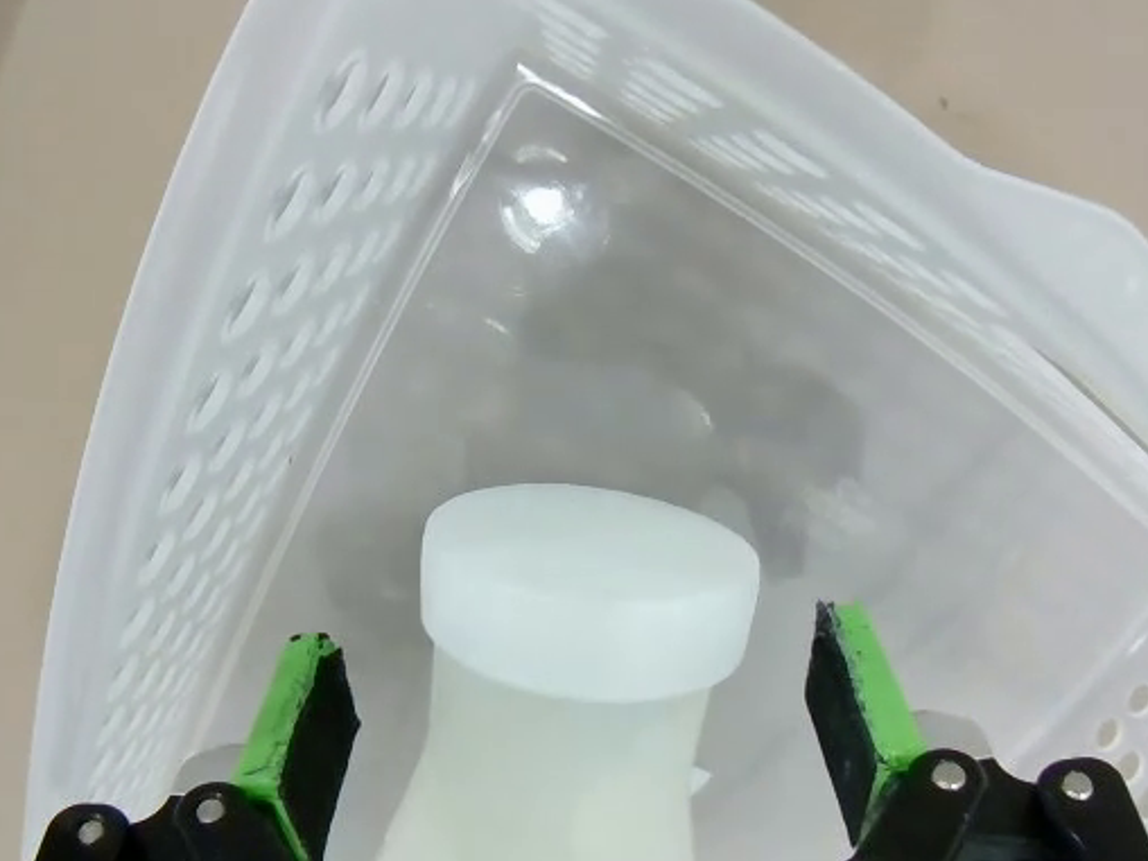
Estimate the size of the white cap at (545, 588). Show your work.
Actual span ≈ 5.1 cm
Opposite edges: (421, 572), (750, 616)
Span in the image = √((750 - 421)² + (616 - 572)²) = 332 px
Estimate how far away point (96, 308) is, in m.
0.144
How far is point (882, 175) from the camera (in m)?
0.062
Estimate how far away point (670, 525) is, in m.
0.130
